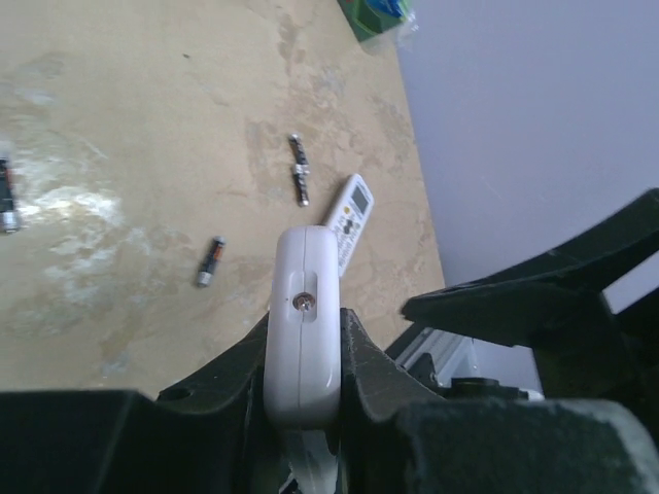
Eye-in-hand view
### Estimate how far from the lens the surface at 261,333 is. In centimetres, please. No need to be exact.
Estimated at 11 centimetres.

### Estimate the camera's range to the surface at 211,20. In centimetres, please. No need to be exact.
Somewhere near 35 centimetres.

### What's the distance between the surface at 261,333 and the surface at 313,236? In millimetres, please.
Looks like 32 millimetres.

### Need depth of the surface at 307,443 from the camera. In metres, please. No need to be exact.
Its depth is about 0.09 metres.

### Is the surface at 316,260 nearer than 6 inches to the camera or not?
yes

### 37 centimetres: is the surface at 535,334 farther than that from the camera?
no

